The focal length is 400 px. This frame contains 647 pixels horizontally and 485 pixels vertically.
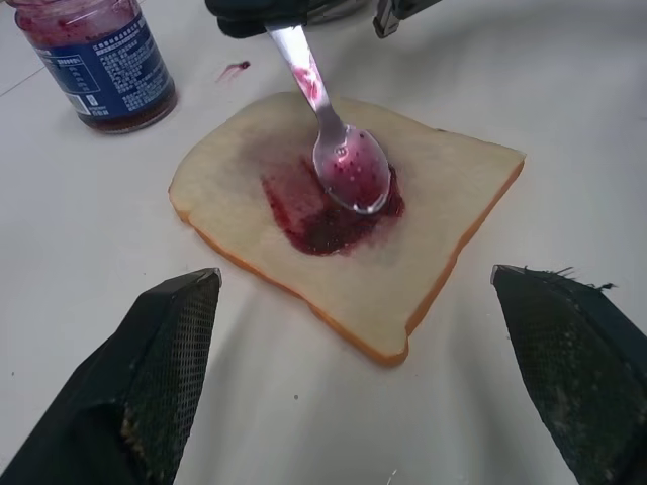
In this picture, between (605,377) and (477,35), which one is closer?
(605,377)

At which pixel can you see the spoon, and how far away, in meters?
(348, 172), 0.157 meters

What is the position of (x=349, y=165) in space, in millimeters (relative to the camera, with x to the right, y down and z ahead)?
(10, -32, 157)

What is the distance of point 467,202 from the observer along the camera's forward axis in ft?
0.510

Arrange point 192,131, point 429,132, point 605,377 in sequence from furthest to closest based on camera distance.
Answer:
point 192,131 > point 429,132 > point 605,377

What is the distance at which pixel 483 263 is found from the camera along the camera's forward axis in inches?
5.85

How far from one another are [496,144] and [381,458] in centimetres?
13.7

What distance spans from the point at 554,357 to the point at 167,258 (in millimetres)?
143

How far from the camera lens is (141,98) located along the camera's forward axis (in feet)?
0.699

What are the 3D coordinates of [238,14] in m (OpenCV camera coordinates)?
(-0.032, -0.089, 0.151)

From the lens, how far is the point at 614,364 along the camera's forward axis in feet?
0.203

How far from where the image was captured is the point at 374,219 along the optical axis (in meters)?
0.155

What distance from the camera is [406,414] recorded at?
0.391 feet

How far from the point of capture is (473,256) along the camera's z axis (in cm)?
15.1

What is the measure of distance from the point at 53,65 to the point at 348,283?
0.592ft

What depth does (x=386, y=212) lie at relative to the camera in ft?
0.513

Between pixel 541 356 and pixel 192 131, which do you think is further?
pixel 192 131

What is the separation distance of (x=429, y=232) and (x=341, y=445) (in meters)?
0.079
